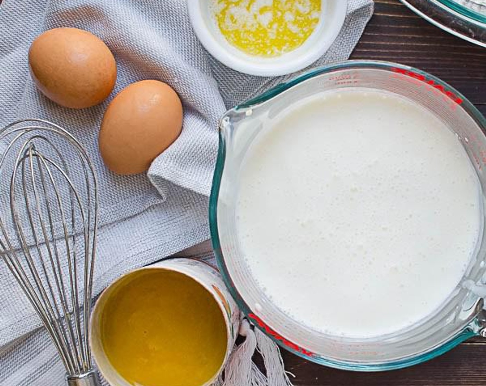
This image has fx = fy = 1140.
How long do you think the brown egg near (140,125) is? Roughly is fine. Say it as you would aloud. Fifty-seven millimetres
How broad is the brown egg near (140,125)? Roughly is fine. Say it as you would aloud. Forty-one millimetres
